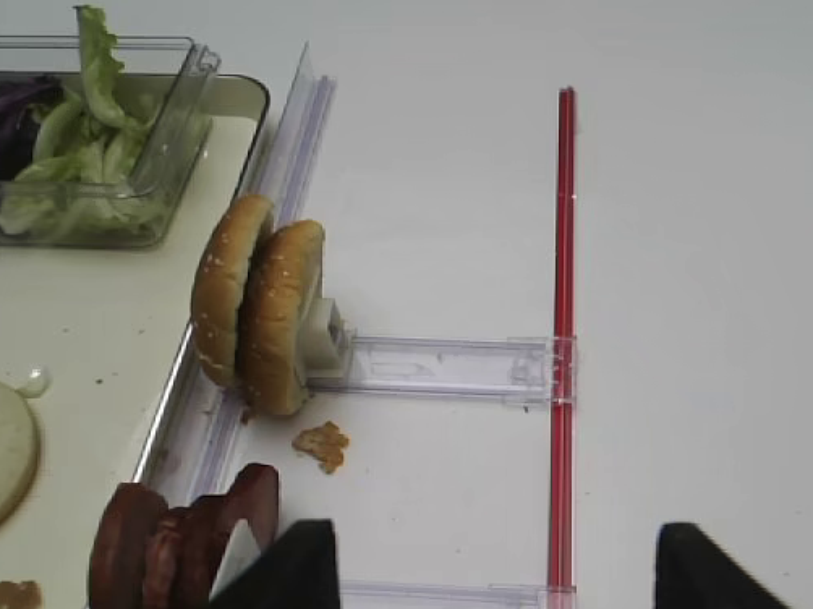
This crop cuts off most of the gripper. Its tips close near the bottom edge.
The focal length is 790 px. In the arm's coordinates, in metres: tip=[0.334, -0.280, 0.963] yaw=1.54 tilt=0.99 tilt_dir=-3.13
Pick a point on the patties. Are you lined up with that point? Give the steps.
Patties: at (178, 553)
Going straight down, the gripper lands: below the image
Error right in the image ≈ -0.125 m
Error up in the image ≈ 0.067 m
Image right, in the arm's axes = (cos(yaw), sin(yaw)) = (cos(1.54), sin(1.54)) = (0.031, 1.000)
Image up, in the arm's axes = (-sin(yaw), cos(yaw)) = (-1.000, 0.031)
Move = error right × image right + error up × image up = -0.125 × (0.031, 1.000) + 0.067 × (-1.000, 0.031) = (-0.071, -0.123) m
New position = tip + move = (0.334, -0.280) + (-0.071, -0.123) = (0.263, -0.403) m
Distance to move = √((-0.071)² + (-0.123)²) = 0.142 m
Lined up (within 0.02 m)? 0.142 ≥ 0.02, so no
